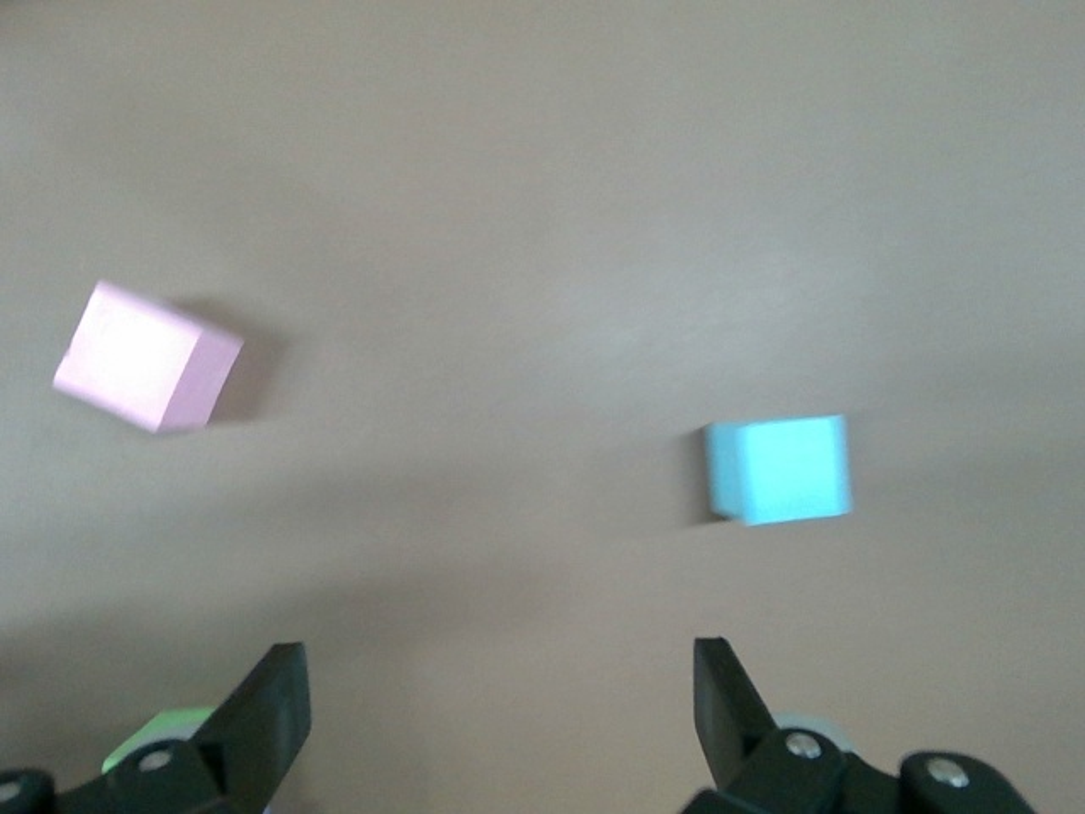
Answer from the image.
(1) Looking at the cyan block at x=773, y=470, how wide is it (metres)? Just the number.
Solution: 0.06
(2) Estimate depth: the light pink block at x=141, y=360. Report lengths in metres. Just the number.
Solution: 0.36
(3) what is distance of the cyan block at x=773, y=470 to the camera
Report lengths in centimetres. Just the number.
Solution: 38
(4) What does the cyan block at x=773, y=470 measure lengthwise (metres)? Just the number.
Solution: 0.08
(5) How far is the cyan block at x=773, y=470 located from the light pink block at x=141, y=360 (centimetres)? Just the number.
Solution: 36
